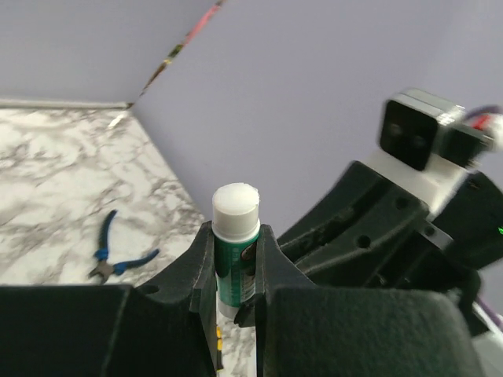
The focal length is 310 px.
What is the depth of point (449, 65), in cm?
58.5
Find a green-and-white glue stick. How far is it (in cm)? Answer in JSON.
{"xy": [236, 223], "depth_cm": 11.4}
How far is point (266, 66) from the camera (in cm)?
71.2
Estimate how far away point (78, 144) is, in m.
0.620
